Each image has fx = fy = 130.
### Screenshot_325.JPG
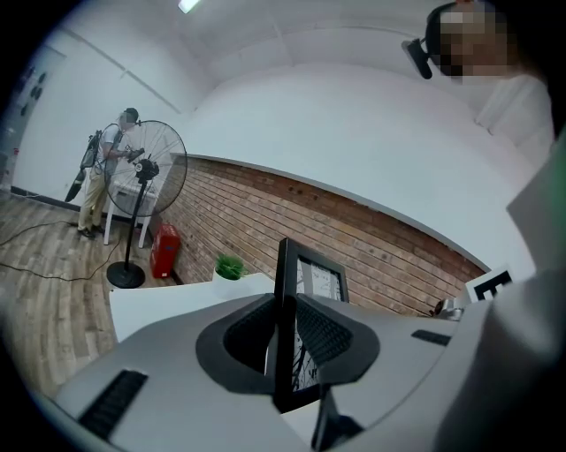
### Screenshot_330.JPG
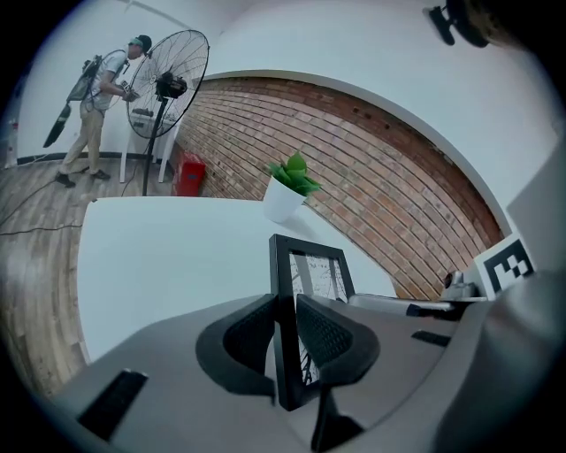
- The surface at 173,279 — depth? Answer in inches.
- 4.4 inches.
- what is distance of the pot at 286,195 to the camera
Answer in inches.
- 11.9 inches.
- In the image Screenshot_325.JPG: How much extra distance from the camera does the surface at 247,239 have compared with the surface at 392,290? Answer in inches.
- 14.4 inches.
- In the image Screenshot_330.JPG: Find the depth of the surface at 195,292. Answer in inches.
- 4.6 inches.
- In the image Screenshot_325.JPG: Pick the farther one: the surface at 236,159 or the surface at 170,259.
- The surface at 170,259.
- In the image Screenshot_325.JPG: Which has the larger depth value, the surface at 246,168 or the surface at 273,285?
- The surface at 246,168.
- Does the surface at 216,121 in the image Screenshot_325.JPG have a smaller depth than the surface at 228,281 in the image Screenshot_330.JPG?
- No.
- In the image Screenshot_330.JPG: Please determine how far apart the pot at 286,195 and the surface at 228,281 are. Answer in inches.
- 8.6 inches.
